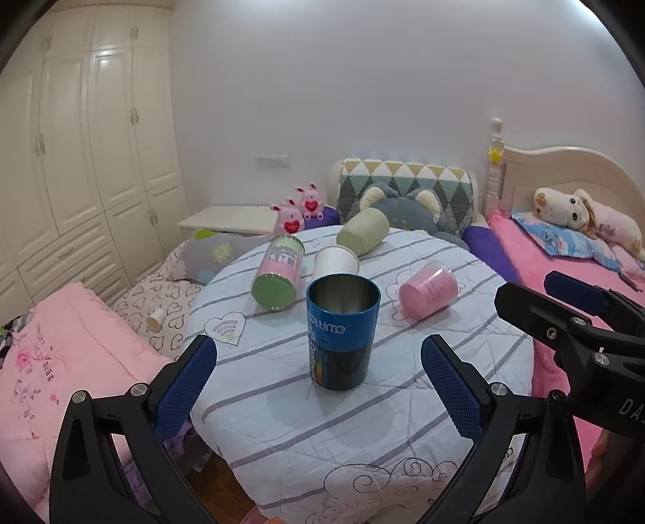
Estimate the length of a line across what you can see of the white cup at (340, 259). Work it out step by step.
Actual span ≈ 6.7 cm
Edges: (314, 264), (357, 257)
Apparent span = √((357 − 314)² + (264 − 257)²) = 44 px
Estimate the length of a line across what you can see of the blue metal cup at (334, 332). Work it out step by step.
Actual span ≈ 5.8 cm
Edges: (308, 332), (374, 332)
Apparent span = 374 − 308 = 66 px
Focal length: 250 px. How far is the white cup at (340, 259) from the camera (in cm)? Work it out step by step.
Depth = focal length × actual span ÷ apparent span = 250 × 6.7 ÷ 44 = 38.1 cm
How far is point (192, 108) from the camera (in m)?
1.438
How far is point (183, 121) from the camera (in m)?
1.521
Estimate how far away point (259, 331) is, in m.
0.322
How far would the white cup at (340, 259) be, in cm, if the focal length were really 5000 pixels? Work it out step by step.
Depth = focal length × actual span ÷ apparent span = 5000 × 6.7 ÷ 44 = 761.4 cm
